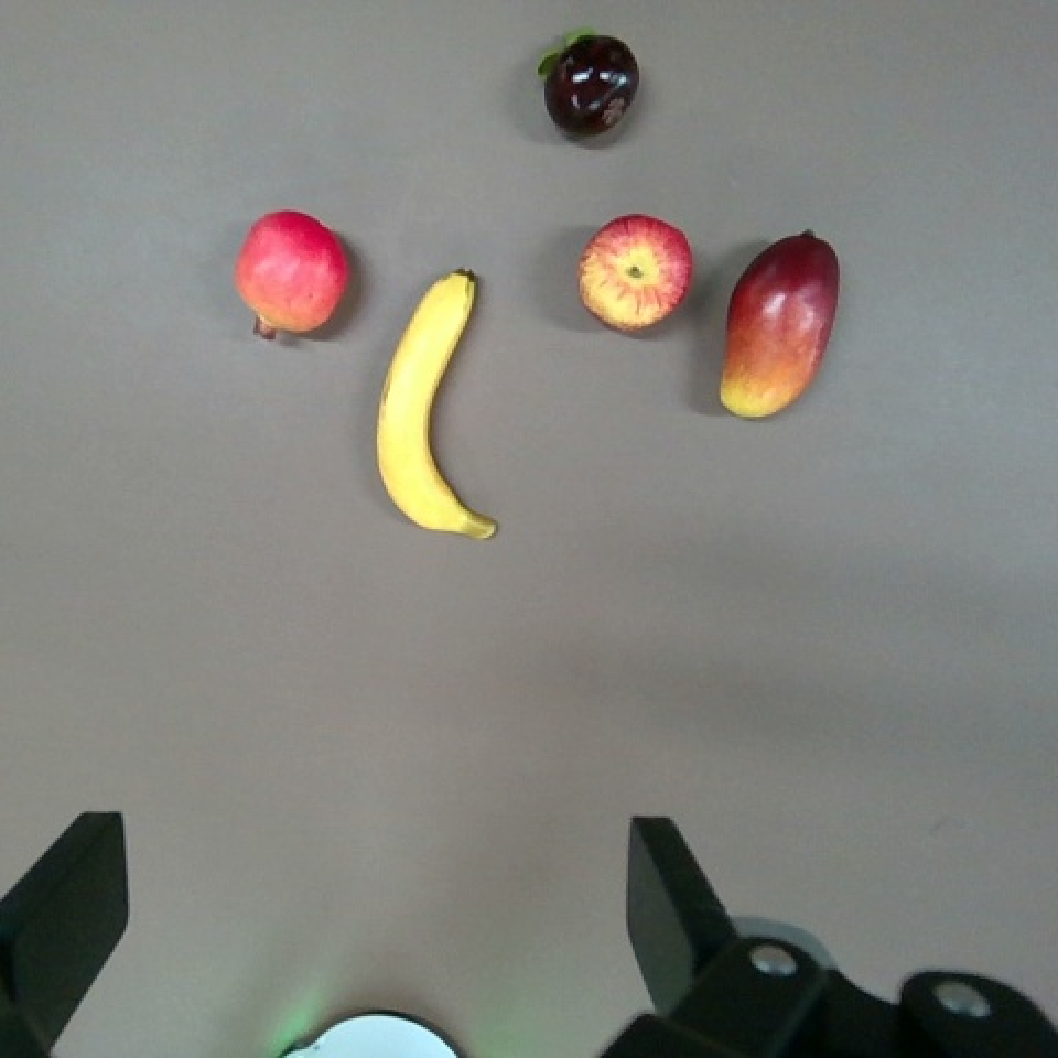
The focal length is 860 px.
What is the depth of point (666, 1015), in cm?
8.7
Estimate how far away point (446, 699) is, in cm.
67.3
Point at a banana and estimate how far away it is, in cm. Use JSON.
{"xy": [417, 408], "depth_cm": 60.3}
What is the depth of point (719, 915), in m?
0.12
